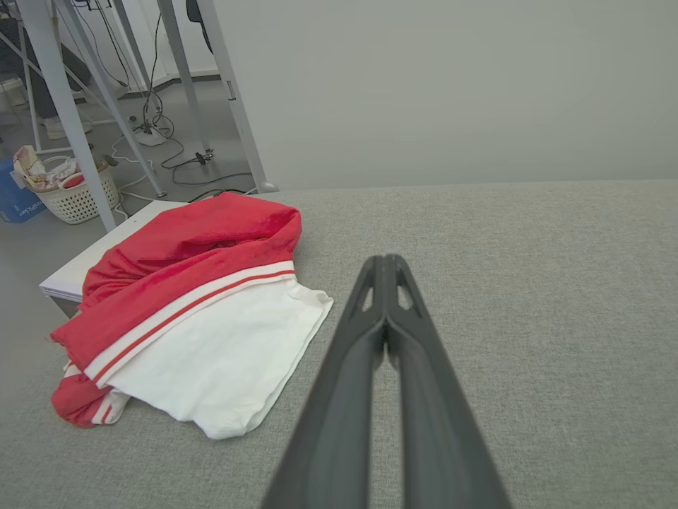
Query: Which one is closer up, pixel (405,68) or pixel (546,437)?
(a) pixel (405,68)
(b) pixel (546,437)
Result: b
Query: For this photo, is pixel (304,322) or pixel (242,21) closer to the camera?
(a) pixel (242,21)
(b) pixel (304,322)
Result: b
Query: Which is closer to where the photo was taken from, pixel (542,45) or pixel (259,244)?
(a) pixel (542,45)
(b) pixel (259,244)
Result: b
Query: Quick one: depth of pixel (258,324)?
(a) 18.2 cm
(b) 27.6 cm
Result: b
